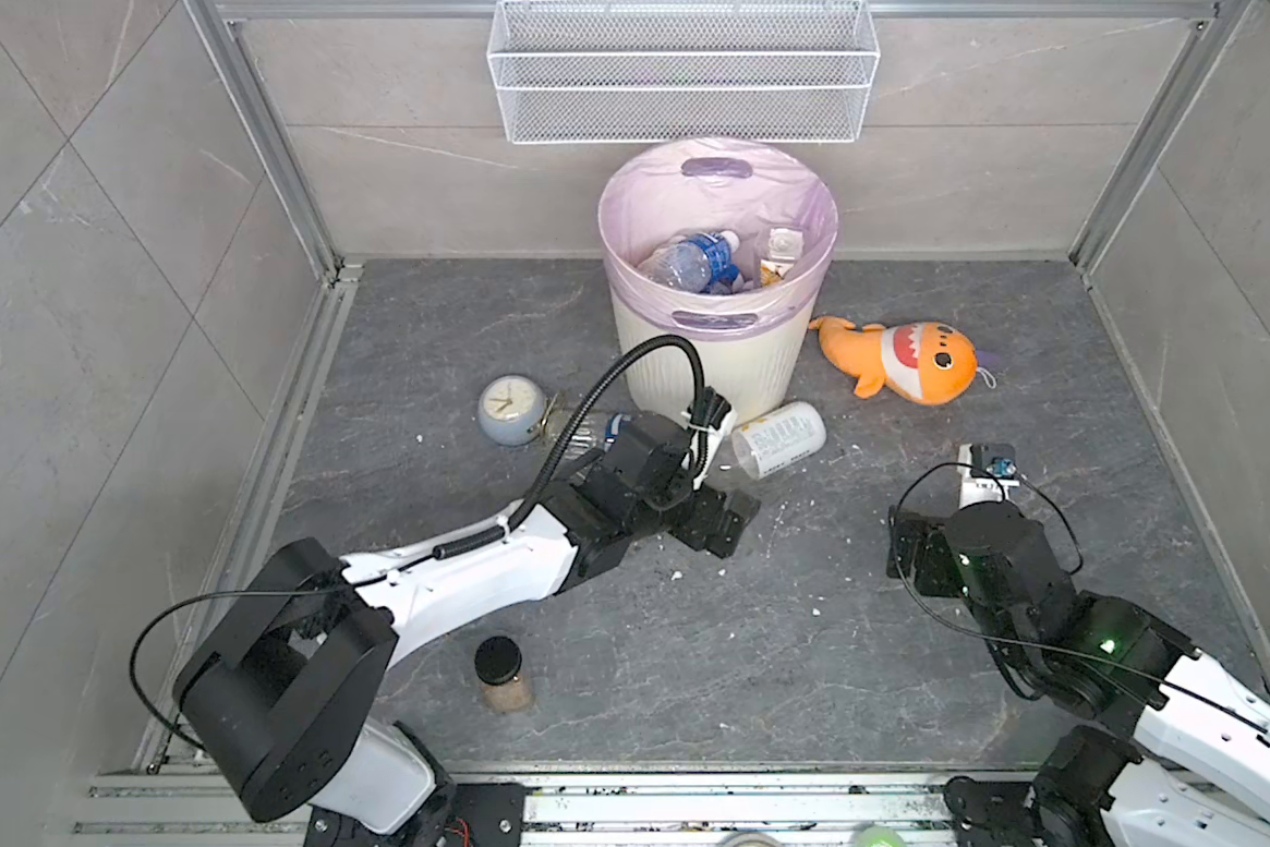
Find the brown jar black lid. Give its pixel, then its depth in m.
(505, 686), 0.751 m
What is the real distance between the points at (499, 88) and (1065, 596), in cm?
73.8
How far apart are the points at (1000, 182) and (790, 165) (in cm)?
41.8
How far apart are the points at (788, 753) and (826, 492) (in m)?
0.300
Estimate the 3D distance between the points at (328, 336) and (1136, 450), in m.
1.125
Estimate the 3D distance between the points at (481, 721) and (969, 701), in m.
0.508
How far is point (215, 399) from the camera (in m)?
0.983
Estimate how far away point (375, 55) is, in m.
0.998
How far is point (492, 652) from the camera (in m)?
0.758
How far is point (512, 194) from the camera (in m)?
1.146
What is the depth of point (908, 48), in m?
0.990
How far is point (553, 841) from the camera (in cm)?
75.0
